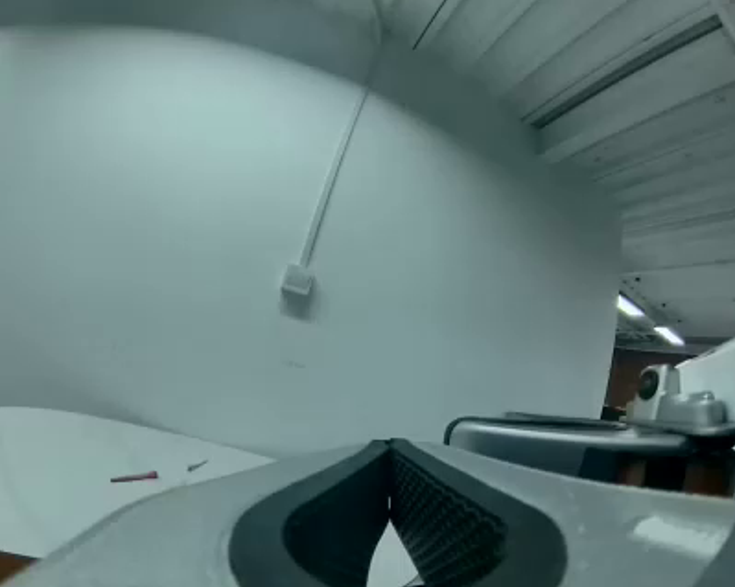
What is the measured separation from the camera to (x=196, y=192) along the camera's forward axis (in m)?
0.824

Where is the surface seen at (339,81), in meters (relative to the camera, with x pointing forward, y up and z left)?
(0.990, 0.864, 0.128)

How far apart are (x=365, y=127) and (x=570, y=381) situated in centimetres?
164.2

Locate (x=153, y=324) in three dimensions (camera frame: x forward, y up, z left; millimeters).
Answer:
(764, -91, 669)

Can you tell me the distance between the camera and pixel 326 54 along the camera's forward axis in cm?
98.2

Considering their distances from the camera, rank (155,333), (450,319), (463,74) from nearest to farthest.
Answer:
(155,333) → (450,319) → (463,74)

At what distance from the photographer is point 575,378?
1291 millimetres

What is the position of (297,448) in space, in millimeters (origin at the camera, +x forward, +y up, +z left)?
(861, -522, 246)

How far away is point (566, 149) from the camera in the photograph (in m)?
1.211

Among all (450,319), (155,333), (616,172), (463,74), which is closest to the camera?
(155,333)

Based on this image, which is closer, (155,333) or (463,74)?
(155,333)

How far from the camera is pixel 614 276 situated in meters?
1.492

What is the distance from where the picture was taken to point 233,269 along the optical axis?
848 millimetres

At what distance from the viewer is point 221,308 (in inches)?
32.69

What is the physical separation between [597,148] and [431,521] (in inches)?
82.30

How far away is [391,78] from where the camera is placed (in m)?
1.061

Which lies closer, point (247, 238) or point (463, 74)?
point (247, 238)

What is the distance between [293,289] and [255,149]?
511 millimetres

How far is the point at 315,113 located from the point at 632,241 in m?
2.857

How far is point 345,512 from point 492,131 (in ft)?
5.191

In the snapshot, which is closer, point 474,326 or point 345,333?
point 345,333

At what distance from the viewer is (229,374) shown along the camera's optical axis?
0.823 m

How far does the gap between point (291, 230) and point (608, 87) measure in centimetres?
169.3
